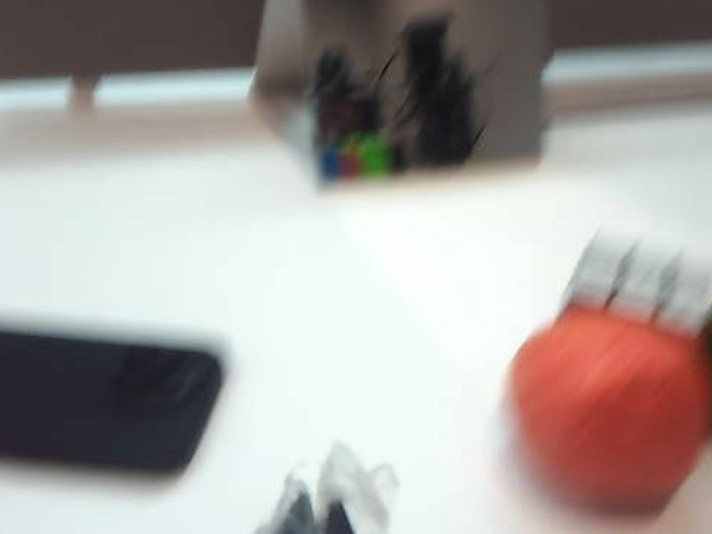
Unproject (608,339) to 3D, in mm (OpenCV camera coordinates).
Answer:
(90, 26, 234)

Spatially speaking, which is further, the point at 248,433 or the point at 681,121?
the point at 681,121

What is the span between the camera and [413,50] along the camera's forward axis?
1.587 ft

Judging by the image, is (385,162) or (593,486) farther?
(385,162)

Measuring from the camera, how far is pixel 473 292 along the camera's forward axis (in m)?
0.38

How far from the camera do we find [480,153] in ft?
1.71

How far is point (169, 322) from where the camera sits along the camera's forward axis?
0.35 meters

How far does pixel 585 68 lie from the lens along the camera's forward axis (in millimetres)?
763

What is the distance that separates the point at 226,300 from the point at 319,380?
0.267ft

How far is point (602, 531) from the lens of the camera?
0.815 ft

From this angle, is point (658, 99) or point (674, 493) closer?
point (674, 493)

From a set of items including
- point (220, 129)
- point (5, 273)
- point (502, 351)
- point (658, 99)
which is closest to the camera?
point (502, 351)

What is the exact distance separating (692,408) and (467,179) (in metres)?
0.30

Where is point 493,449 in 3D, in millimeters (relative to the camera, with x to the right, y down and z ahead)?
(58, 77, 280)

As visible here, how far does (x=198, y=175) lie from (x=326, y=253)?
5.52 inches

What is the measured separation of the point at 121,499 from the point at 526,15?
0.43 metres

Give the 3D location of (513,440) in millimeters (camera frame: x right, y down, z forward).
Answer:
(67, 74, 284)

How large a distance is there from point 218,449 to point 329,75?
11.26 inches

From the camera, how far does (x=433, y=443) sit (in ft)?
0.93

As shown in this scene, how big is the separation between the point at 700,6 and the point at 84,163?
2.312 ft

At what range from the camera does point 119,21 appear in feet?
1.85

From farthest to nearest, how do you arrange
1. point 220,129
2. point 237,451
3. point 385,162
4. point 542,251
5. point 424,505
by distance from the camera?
point 220,129
point 385,162
point 542,251
point 237,451
point 424,505

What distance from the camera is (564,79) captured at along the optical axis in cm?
72.7
